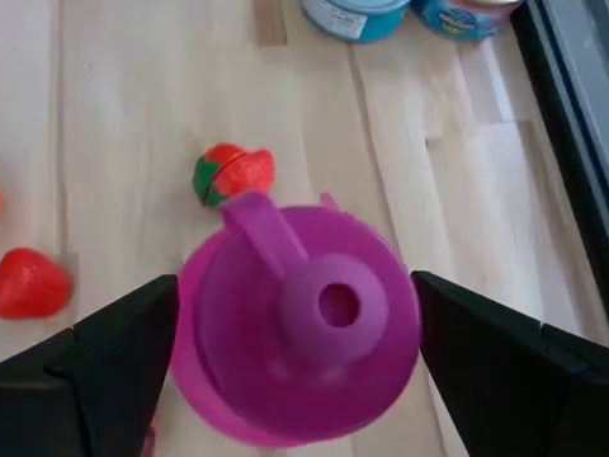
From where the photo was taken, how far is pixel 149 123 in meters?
0.276

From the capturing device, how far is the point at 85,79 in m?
0.277

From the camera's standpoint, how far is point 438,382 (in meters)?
0.098

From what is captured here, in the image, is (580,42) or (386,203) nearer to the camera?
(386,203)

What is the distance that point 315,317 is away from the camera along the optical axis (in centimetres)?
7.3

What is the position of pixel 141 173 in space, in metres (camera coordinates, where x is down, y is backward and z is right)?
(-0.037, -0.266, -0.108)

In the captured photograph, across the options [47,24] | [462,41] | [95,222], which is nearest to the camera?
[95,222]

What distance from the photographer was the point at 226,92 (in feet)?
0.958

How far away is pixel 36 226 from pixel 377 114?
24.3cm

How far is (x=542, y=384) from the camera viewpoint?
0.068m

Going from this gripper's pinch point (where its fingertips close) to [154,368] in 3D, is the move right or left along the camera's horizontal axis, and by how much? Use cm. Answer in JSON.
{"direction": "left", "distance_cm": 3.2}

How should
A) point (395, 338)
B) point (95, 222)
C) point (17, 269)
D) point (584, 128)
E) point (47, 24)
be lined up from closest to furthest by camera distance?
point (395, 338) → point (17, 269) → point (95, 222) → point (47, 24) → point (584, 128)

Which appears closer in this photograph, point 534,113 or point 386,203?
point 386,203

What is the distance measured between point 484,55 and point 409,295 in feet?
1.022

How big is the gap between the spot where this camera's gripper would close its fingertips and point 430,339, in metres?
0.032

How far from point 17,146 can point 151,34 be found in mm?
124

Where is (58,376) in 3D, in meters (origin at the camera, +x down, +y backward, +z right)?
(0.021, -0.055, -0.035)

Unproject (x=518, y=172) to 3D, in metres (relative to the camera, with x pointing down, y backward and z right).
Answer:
(-0.041, -0.312, 0.152)

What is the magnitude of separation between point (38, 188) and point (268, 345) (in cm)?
24.3

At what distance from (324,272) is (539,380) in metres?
0.038

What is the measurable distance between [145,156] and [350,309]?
0.766ft

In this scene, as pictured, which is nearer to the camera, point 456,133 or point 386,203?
point 386,203

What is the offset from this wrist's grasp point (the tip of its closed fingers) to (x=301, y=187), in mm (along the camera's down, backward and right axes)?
(-46, -172, -2)

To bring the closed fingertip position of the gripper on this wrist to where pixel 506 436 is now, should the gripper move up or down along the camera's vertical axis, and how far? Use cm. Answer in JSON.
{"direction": "down", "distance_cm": 1.9}

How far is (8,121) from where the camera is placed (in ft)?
0.851

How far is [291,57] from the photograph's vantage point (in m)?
0.308

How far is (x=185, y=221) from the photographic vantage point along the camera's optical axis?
0.263m
